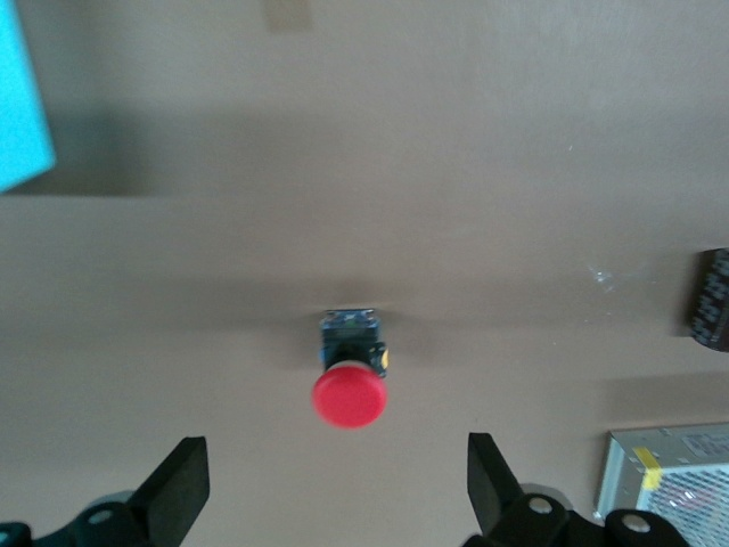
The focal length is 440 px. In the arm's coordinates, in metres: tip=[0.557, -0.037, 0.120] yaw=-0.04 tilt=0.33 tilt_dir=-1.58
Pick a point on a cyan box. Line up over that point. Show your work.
Cyan box: at (22, 97)
Going straight down, the gripper lands at: (348, 292)
Offset right in the image ≈ -0.166 m
Offset up in the image ≈ 0.120 m
Image right, in the arm's axes = (cos(yaw), sin(yaw)) = (cos(-0.04), sin(-0.04)) = (0.999, -0.040)
Image up, in the arm's axes = (-sin(yaw), cos(yaw)) = (0.040, 0.999)
Move = offset right × image right + offset up × image up = -0.166 × (0.999, -0.040) + 0.120 × (0.040, 0.999) = (-0.161, 0.127) m
Target = tip + move = (0.557, -0.037) + (-0.161, 0.127) = (0.396, 0.090) m
Distance to move = √((-0.161)² + 0.127²) = 0.205 m
Already lined up (within 0.02 m)? 0.205 ≥ 0.02, so no
